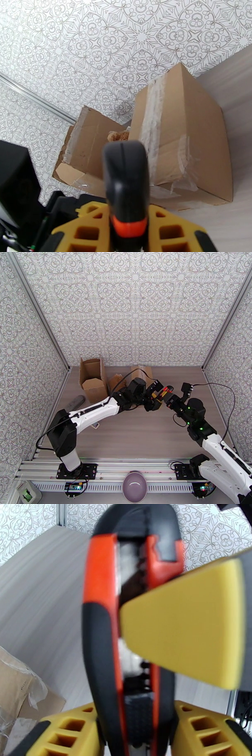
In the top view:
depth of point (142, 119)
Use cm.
31.9
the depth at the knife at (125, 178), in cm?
4.9
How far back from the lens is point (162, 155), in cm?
22.5
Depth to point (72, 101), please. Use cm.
80.7
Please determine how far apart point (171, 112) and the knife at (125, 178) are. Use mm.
219
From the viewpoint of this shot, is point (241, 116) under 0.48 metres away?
Yes.
